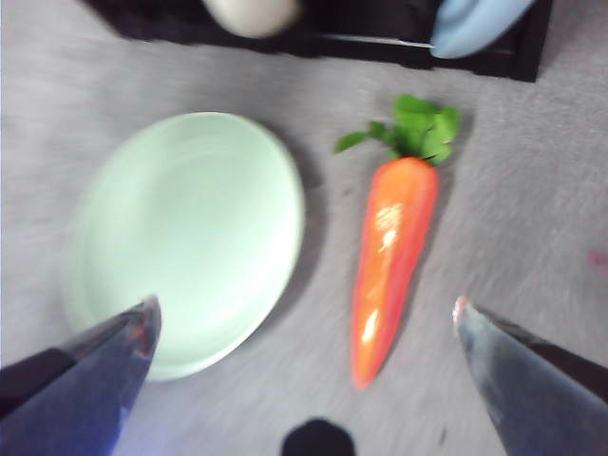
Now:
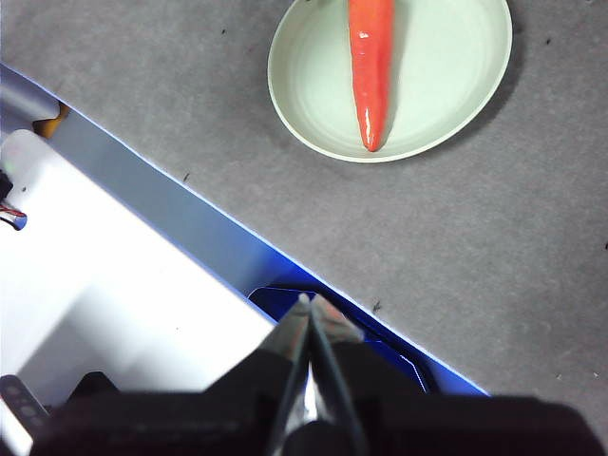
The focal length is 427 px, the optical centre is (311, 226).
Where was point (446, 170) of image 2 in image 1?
[269, 357]
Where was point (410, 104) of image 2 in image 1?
[224, 284]
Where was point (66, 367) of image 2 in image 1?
out of view
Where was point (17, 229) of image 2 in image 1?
out of view
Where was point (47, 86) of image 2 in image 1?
out of view
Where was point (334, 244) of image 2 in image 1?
out of view
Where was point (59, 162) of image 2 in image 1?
out of view
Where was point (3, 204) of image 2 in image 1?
out of view
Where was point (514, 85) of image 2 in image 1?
[321, 246]
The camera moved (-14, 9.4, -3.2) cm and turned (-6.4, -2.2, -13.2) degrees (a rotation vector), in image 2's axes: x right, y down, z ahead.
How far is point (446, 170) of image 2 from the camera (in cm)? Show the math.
Match in image 1: (269, 357)
Lens distortion: small
Corrected for the turn = (269, 357) rotated by (6.4, 2.2, 13.2) degrees = (264, 296)
Shift in x = 264 − 446 = -182 px
Pixels from centre = 264 − 311 = -47 px
Depth = (focal length × move right − pixels from centre × move ahead) / shift = (427 × (-14) − (-47) × (-3.2)) / (-182) = (-5978 − 150.4) / (-182) = -6128.4 / (-182) = 33.7 cm
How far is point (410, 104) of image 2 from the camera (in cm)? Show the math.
Match in image 1: (224, 284)
Lens distortion: small
Corrected for the turn = (224, 284) rotated by (6.4, 2.2, 13.2) degrees = (236, 217)
Shift in x = 236 − 410 = -174 px
Pixels from centre = 236 − 311 = -75 px
Depth = (focal length × move right − pixels from centre × move ahead) / shift = (427 × (-14) − (-75) × (-3.2)) / (-174) = (-5978 − 240) / (-174) = -6218 / (-174) = 35.7 cm
